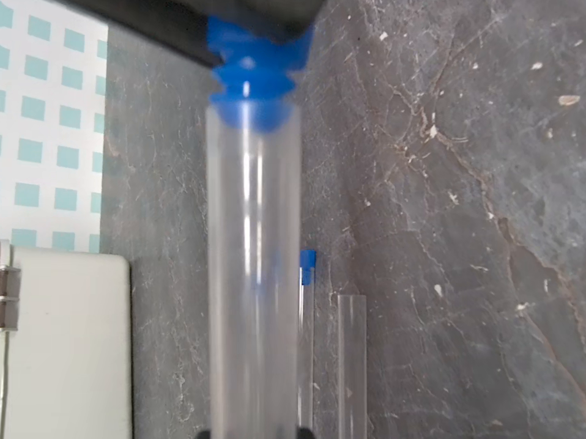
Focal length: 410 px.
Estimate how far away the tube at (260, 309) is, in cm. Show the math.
True size ~ 1.4 cm
Endpoints: (209, 309), (296, 309)
Size in pixels = 296 - 209 = 87 px
Distance = focal length * true size / size in pixels = 410 * 1.4 / 87 = 6.6 cm
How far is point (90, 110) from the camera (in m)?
0.648
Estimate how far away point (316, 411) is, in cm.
23.9
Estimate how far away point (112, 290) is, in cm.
44.7
